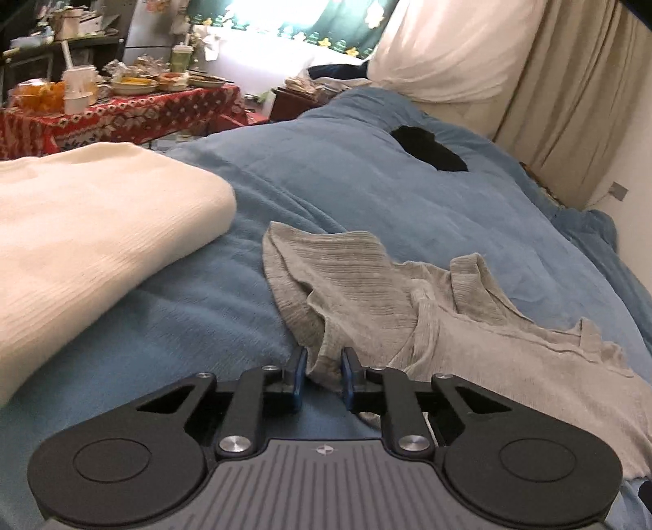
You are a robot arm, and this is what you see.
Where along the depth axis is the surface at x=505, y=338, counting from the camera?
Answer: 0.255 m.
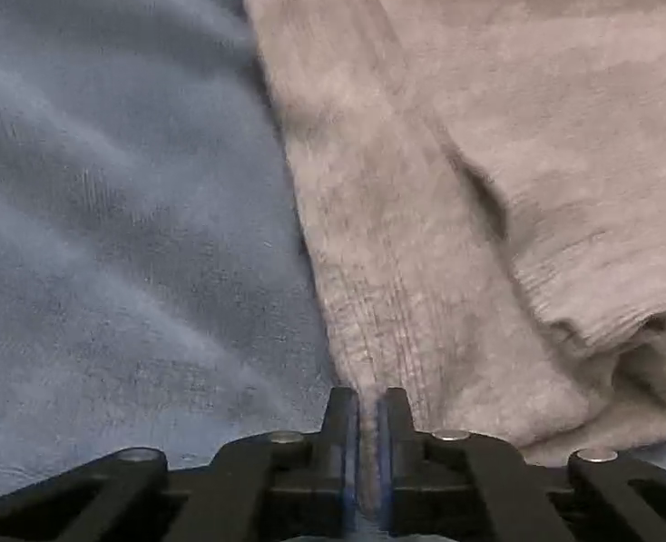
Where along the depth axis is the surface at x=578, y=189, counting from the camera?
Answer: 0.209 m.
